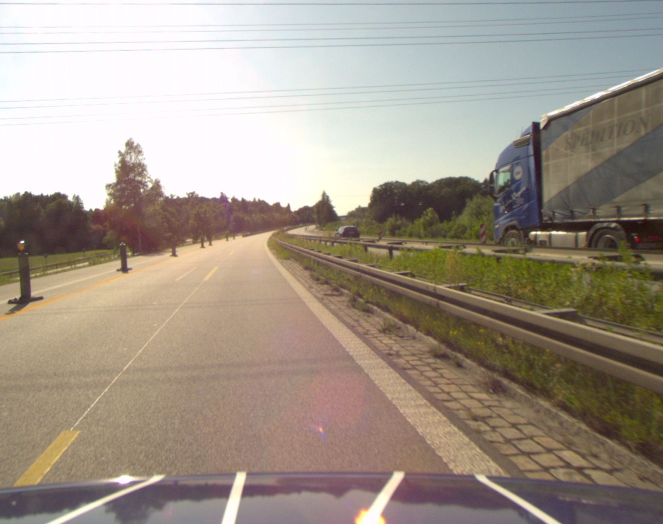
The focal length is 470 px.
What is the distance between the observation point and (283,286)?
45.5ft

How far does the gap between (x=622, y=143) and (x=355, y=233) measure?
106ft

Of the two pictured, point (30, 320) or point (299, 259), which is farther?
point (299, 259)

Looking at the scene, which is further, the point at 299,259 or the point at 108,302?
the point at 299,259

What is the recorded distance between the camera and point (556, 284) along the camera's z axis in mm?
5337

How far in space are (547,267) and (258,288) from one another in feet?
27.0

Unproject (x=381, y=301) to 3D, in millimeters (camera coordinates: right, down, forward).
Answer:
(801, 729, 9150)

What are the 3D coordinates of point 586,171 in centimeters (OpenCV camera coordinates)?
(567, -215, 1214)

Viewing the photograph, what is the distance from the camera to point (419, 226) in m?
52.1

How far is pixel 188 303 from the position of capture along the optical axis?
10.8 m

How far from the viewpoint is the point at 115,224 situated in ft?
146

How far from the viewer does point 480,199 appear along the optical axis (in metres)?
49.7

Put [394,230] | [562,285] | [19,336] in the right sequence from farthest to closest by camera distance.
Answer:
[394,230] > [19,336] > [562,285]

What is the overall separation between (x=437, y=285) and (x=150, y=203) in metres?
43.5

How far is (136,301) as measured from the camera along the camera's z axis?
11.1 meters

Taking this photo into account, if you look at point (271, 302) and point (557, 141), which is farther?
point (557, 141)

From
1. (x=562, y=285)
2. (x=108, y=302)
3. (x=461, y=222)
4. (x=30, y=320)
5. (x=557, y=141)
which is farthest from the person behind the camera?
(x=461, y=222)

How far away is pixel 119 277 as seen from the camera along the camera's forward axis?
1706cm

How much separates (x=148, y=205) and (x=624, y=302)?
44.4m

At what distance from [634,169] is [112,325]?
426 inches

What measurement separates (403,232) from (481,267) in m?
50.8

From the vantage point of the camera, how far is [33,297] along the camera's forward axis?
11867mm

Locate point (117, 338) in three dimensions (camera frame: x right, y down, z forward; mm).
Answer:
(-3508, 1246, 7065)
